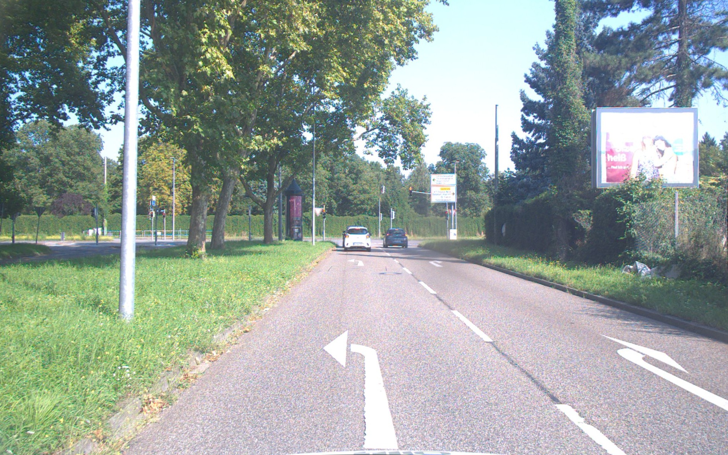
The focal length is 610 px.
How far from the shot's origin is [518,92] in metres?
36.6

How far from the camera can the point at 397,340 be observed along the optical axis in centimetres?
808

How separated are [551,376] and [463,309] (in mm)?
5105

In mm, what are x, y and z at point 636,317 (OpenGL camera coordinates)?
(4657, -1556, -10692)

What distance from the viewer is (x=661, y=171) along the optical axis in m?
22.4

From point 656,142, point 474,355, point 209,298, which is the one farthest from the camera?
point 656,142

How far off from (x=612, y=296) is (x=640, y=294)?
1089mm

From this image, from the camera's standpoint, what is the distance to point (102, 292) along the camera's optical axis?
31.0 ft

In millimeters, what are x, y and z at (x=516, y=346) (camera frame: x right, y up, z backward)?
(1876, -1497, -7855)

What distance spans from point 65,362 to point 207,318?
2.96m

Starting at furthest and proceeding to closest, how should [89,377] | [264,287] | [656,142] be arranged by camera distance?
[656,142], [264,287], [89,377]

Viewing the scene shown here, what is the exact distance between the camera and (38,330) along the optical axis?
586 cm

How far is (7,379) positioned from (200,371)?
1.86 meters

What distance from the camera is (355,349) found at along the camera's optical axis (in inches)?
292

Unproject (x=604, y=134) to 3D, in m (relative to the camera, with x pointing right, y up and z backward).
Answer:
(8.32, 3.03, -21.67)

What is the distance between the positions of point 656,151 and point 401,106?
2313cm

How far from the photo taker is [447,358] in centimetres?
695

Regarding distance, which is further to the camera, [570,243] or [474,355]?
[570,243]

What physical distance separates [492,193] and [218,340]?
38.3m

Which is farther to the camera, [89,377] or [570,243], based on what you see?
[570,243]

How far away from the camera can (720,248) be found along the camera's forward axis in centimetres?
1345

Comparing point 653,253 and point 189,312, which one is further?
point 653,253

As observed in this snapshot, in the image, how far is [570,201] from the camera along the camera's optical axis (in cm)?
2367
